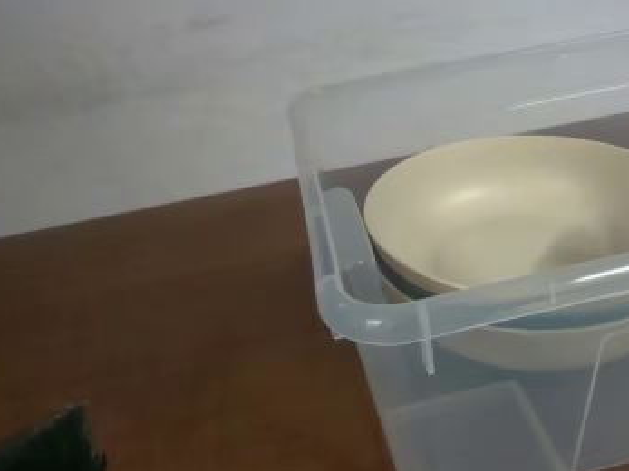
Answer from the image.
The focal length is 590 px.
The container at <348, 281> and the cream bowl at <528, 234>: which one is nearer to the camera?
the container
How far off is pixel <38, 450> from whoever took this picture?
8.5 cm
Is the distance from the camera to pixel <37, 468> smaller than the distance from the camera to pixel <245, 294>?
yes
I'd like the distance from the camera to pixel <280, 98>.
59.8 cm
